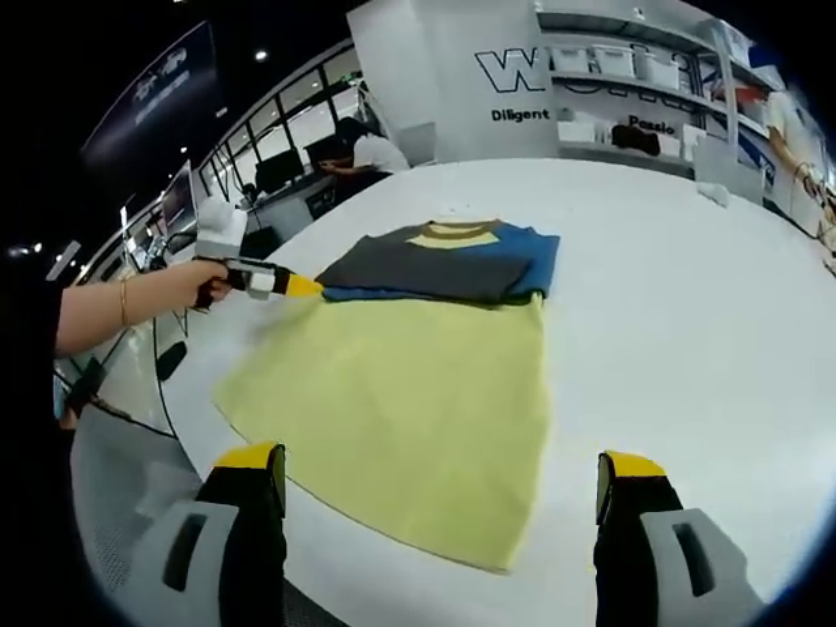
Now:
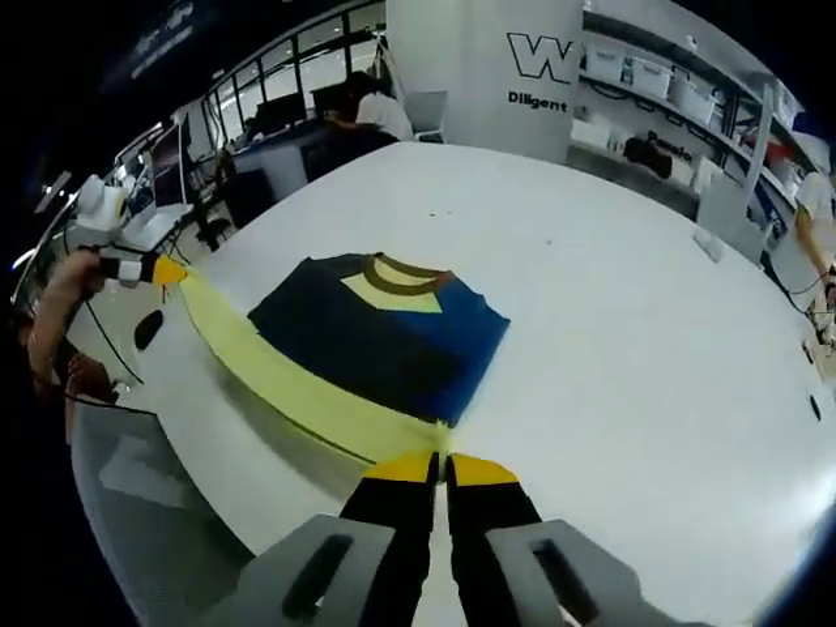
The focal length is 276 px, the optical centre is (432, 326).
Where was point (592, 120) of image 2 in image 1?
[575, 119]
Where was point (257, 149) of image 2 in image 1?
[264, 206]
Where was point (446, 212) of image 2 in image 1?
[464, 207]
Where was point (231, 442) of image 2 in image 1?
hidden
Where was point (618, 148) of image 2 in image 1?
[606, 138]
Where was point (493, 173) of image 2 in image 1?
[498, 174]
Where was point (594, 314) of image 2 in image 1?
[635, 256]
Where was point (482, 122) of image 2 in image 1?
[473, 146]
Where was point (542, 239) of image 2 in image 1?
[563, 210]
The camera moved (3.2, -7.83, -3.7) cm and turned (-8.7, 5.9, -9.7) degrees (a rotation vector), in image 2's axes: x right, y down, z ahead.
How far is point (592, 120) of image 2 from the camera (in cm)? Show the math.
Match in image 1: (575, 119)
Lens distortion: too large to triangulate
Depth by eye ≈ 132.3 cm
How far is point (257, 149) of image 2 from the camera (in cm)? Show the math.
Match in image 1: (264, 206)
Lens distortion: too large to triangulate
Depth by eye ≈ 165.2 cm
